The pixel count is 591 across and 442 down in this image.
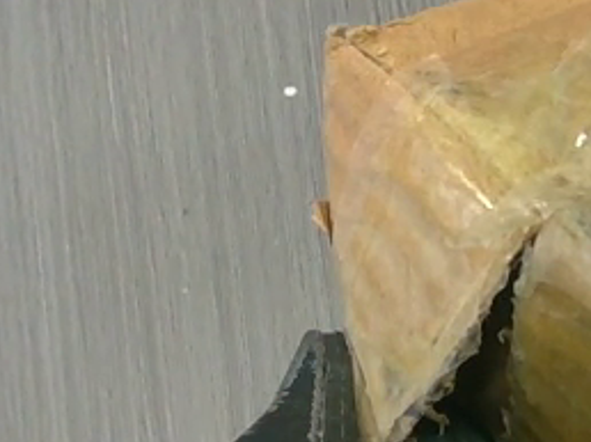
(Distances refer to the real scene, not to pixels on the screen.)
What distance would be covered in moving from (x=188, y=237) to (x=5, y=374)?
4.79 inches

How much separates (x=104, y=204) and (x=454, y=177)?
34.2cm

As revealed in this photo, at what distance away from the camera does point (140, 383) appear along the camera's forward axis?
0.397 meters

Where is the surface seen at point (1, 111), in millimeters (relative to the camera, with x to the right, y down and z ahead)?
(-141, -53, 452)

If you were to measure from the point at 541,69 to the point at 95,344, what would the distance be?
0.343 metres

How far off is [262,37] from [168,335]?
132 millimetres

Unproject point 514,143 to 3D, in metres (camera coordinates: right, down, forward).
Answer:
(0.022, -0.008, 0.088)

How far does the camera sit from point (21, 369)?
0.432 metres

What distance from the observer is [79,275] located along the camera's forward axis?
1.377ft

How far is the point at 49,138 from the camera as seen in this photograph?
43.5 cm

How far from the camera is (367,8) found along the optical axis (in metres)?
0.357

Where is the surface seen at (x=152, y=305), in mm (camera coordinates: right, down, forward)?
(-61, 37, 398)

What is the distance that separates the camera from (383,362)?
0.101 meters

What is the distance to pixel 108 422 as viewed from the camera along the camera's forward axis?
1.328ft

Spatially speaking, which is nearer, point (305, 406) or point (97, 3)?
point (305, 406)

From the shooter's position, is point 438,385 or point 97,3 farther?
point 97,3

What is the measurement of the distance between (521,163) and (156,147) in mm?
328

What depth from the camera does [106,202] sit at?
16.32 inches

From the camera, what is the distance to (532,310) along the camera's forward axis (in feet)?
0.280
